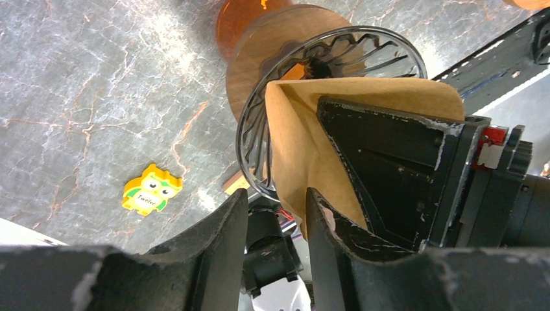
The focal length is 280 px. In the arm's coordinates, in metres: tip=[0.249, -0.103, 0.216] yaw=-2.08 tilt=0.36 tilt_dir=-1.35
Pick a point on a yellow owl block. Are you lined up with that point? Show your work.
Yellow owl block: at (150, 189)
Where the gripper would land: (266, 168)
Gap right in the picture ≈ -0.116 m
Gap up in the picture ≈ -0.145 m
Picture right, in the arm's axes = (cos(yaw), sin(yaw)) = (cos(-2.08), sin(-2.08)) = (-0.487, -0.873)
Picture up, in the arm's axes = (-sin(yaw), cos(yaw)) = (0.873, -0.487)
Move = gap right * picture right + gap up * picture up = -0.116 * (-0.487, -0.873) + (-0.145) * (0.873, -0.487) = (-0.070, 0.172) m
New position = tip + move = (0.249, -0.103) + (-0.070, 0.172) = (0.179, 0.069) m
Distance to move = sqrt((-0.070)^2 + 0.172^2) = 0.186 m
Lined up (within 0.02 m)? 0.186 >= 0.02, so no
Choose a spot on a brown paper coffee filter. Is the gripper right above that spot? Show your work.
Brown paper coffee filter: at (308, 166)
Where the gripper would land: (266, 168)
Gap right in the picture ≈ 0.018 m
Gap up in the picture ≈ 0.012 m
Picture right, in the arm's axes = (cos(yaw), sin(yaw)) = (cos(-2.08), sin(-2.08)) = (-0.487, -0.873)
Picture up, in the arm's axes = (-sin(yaw), cos(yaw)) = (0.873, -0.487)
Move = gap right * picture right + gap up * picture up = 0.018 * (-0.487, -0.873) + 0.012 * (0.873, -0.487) = (0.002, -0.022) m
New position = tip + move = (0.249, -0.103) + (0.002, -0.022) = (0.251, -0.125) m
Distance to move = sqrt(0.002^2 + (-0.022)^2) = 0.022 m
Lined up (within 0.02 m)? 0.022 >= 0.02, so no
